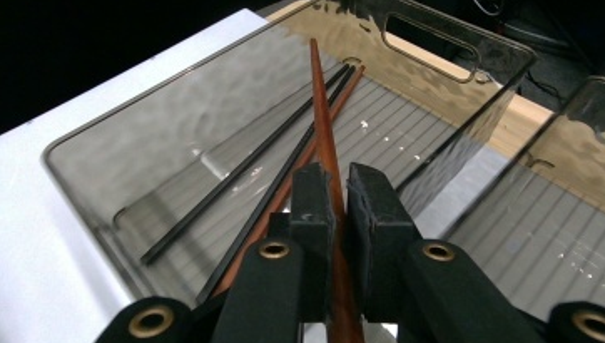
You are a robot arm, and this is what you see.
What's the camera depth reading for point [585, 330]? around 5.3 cm
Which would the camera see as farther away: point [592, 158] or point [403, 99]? point [403, 99]
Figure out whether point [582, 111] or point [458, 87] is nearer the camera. point [582, 111]
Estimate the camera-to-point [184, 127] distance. around 25.7 cm
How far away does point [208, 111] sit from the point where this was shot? around 26.4 cm
